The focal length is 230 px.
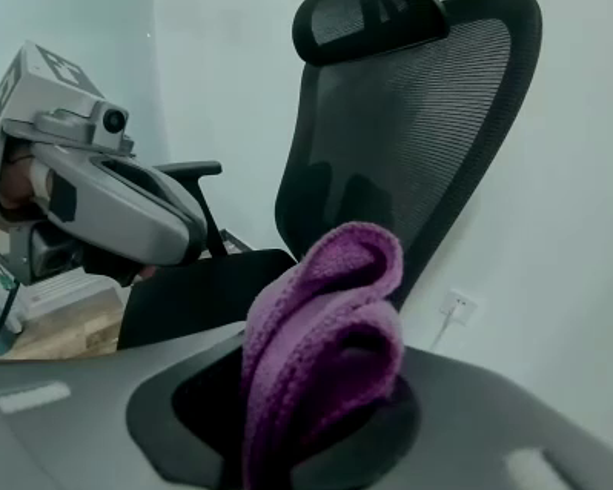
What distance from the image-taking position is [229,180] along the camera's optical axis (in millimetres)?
1253

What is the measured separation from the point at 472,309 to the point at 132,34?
74.51 inches

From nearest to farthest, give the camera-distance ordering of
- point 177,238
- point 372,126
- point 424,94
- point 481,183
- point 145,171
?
point 177,238, point 145,171, point 424,94, point 372,126, point 481,183

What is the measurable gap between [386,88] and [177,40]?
1.37 metres

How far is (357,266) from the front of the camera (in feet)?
0.27

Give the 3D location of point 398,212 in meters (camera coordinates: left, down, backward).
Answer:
(-0.131, -0.043, -0.317)

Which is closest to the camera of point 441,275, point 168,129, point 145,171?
point 145,171

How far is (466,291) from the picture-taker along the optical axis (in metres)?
0.58

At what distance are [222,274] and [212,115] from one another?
100.8 centimetres

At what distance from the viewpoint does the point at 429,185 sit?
0.28 m

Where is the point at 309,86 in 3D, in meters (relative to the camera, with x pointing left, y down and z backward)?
(-0.013, -0.373, -0.471)

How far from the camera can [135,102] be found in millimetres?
910

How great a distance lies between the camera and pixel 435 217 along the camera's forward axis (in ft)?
0.89

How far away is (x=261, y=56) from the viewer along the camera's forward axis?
741mm

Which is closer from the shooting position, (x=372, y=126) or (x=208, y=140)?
(x=372, y=126)

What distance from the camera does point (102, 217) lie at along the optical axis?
8.0 centimetres

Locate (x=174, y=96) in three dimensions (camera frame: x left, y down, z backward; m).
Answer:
(0.760, -0.839, -1.030)

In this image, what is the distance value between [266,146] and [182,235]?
95.1 cm

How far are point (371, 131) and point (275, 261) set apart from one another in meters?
0.43

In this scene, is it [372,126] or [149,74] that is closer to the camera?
[372,126]

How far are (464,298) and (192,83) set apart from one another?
5.358 feet

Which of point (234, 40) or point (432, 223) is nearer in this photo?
point (432, 223)

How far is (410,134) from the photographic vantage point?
292mm
